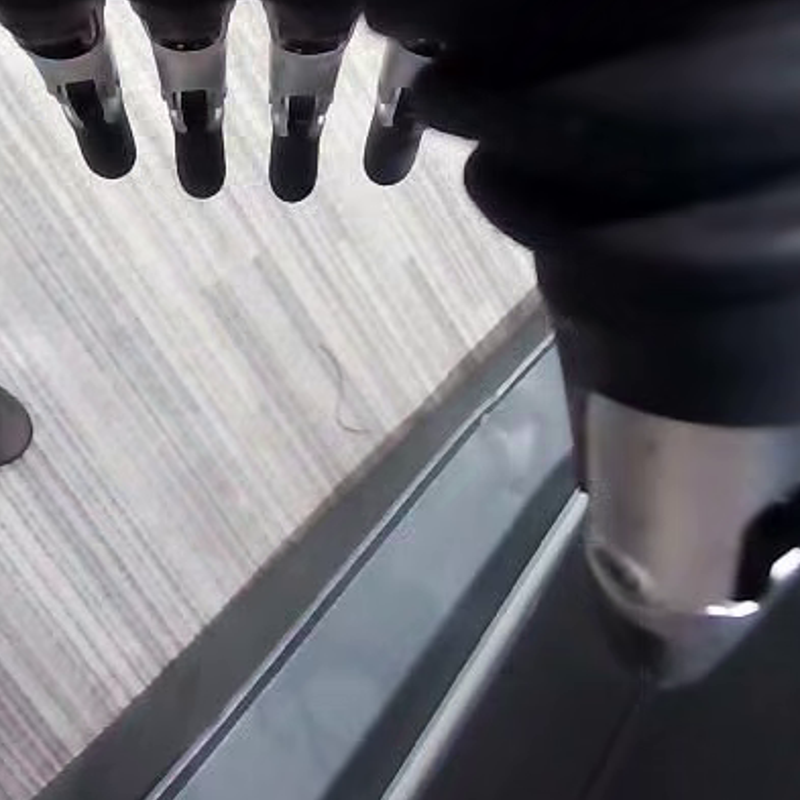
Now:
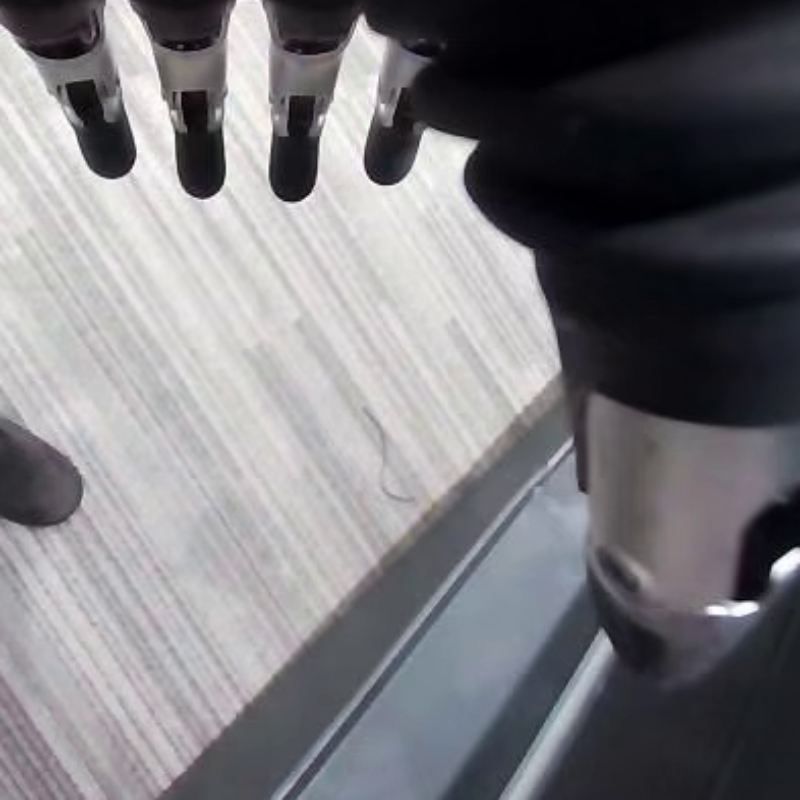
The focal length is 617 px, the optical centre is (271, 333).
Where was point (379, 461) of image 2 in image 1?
[335, 395]
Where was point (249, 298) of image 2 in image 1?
[205, 235]
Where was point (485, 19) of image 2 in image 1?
on the gripper
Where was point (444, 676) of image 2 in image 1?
[393, 593]
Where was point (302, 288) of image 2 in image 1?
[259, 225]
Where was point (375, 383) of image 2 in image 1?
[332, 322]
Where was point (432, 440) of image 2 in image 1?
[387, 375]
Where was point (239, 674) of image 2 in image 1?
[196, 599]
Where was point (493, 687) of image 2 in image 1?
[439, 602]
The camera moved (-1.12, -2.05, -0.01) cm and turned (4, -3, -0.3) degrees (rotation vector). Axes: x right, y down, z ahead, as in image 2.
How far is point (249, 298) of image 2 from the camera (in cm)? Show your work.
Same point in image 1: (205, 235)
Lens distortion: small
Without the rotation = (205, 235) rotated by (-4, 3, 0.3) degrees = (238, 279)
Parallax in y = 279 - 298 = -19 px
Pixels from centre = 279 - 333 = -54 px
Depth = (focal length * move down - pixels from centre * move ahead) / parallax = (617 * (-2.05) - (-54) * (-0.01)) / (-19) = (-1264.85 - 0.54) / (-19) = -1265.39 / (-19) = 66.6 cm
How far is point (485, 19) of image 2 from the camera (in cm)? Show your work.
Same point in image 1: it moves with the camera, so can't triangulate
Estimated depth ≈ 6.0 cm
